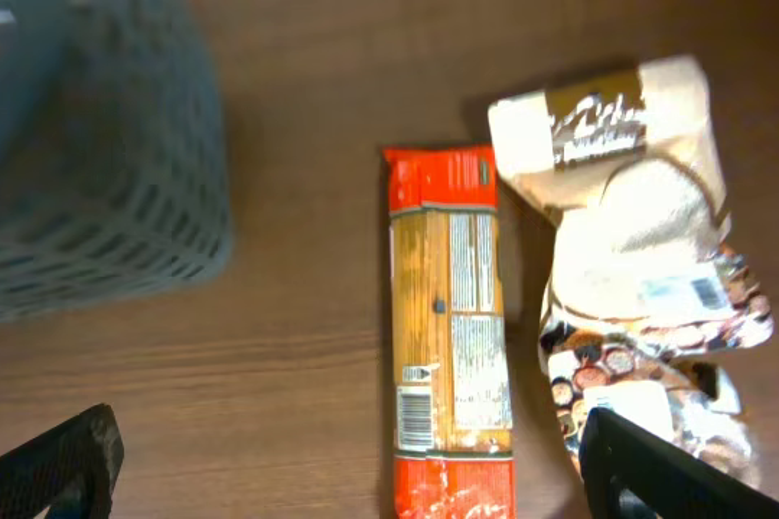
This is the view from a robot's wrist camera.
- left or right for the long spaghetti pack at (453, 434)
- Right, as far as I can tell.
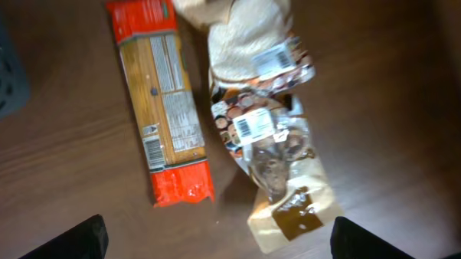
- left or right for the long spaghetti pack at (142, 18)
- Left, as far as I can tell.
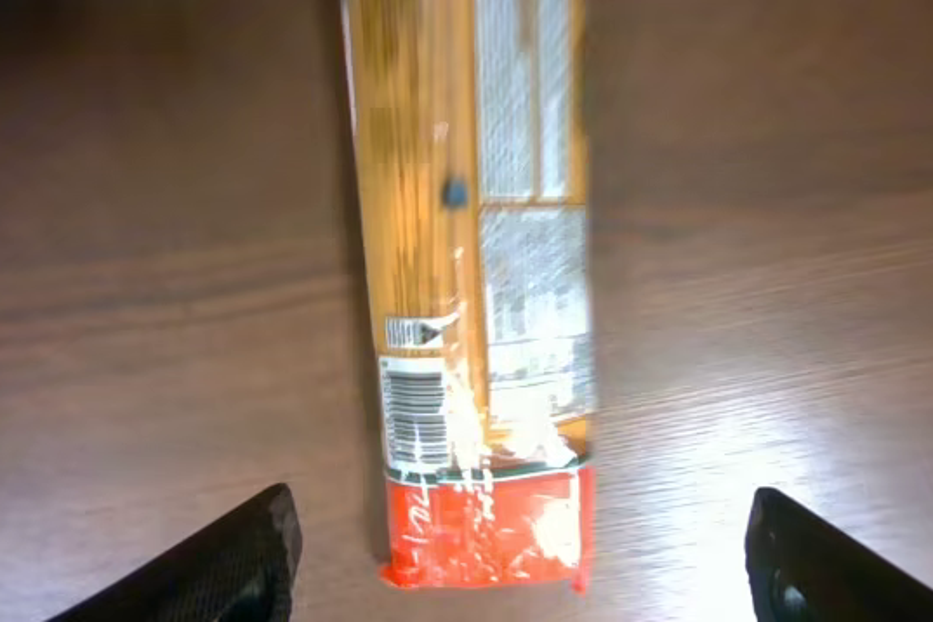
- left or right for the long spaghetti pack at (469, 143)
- Left, as far as I can tell.
